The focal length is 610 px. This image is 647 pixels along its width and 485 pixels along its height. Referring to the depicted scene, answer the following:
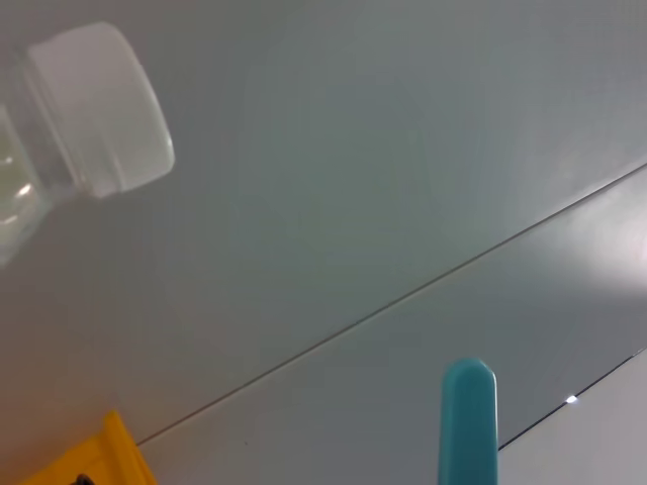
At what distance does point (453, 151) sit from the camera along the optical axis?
566mm

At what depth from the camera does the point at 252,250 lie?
1.660 ft

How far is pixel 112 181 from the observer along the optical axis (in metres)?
0.126

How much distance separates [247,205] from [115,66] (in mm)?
360

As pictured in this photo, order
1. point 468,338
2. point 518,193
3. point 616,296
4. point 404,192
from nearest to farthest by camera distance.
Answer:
point 404,192 < point 518,193 < point 468,338 < point 616,296

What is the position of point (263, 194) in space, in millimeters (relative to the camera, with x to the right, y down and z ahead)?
(-42, -40, 484)

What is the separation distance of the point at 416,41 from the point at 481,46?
0.074m

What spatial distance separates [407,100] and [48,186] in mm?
425

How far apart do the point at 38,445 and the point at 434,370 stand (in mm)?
426

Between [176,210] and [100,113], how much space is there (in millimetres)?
338

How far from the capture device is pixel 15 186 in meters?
0.119

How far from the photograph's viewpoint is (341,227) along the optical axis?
54.2cm

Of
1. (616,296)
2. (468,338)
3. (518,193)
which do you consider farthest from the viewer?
(616,296)

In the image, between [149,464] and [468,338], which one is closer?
[149,464]

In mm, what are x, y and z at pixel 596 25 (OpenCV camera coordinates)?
(266, -209, 591)

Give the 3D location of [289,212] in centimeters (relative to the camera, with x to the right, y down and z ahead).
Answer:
(-2.2, -2.6, 50.6)

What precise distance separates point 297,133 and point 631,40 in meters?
0.385

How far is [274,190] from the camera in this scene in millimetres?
488

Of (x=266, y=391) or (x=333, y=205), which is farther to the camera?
(x=266, y=391)

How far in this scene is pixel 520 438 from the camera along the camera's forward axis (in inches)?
35.74

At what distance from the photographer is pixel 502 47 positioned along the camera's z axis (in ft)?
1.770

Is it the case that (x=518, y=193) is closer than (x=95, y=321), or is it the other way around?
(x=95, y=321)

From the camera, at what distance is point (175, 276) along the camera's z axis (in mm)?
482
